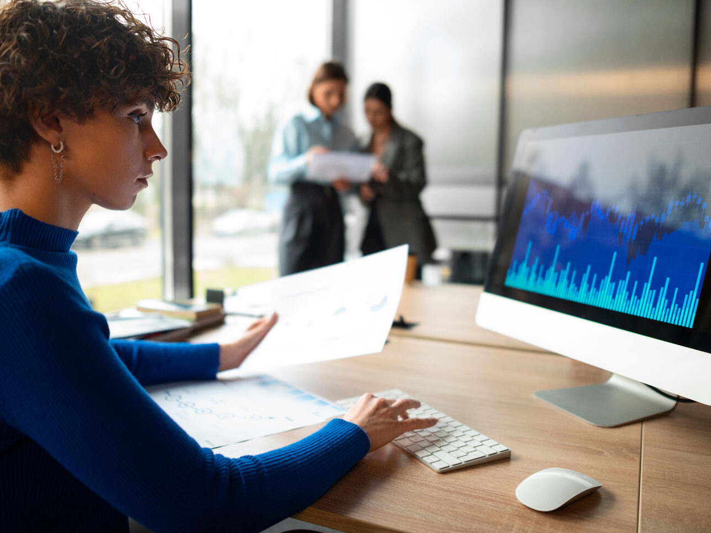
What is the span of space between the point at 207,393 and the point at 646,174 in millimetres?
812

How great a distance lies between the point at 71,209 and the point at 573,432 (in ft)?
2.50

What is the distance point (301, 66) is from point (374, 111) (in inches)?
41.2

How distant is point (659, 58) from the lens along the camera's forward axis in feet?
11.5

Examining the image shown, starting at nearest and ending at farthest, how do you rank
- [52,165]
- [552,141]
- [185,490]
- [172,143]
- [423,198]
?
[185,490]
[52,165]
[552,141]
[172,143]
[423,198]

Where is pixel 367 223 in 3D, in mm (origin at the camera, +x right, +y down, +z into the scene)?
(69, -246, 3315)

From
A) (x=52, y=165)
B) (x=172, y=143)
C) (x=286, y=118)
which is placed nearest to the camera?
(x=52, y=165)

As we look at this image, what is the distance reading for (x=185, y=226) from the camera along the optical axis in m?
2.40

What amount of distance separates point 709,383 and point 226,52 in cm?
287

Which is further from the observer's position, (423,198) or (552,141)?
(423,198)

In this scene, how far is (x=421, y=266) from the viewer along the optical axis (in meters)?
3.32

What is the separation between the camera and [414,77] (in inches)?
162

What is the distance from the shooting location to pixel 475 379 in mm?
1101

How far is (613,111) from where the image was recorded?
3.63 m

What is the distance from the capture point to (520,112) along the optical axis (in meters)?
3.87

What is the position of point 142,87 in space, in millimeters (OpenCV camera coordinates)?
(-274, -231, 742)

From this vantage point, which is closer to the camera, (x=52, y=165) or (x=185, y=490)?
(x=185, y=490)

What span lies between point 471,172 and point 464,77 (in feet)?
2.13

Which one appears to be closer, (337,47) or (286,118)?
(286,118)

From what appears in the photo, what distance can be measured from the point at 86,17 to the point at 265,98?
10.1 feet

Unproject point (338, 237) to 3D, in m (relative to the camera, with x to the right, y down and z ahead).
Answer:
(-0.09, -0.15, 3.08)

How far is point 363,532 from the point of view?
2.07 ft

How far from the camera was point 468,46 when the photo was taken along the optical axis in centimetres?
396
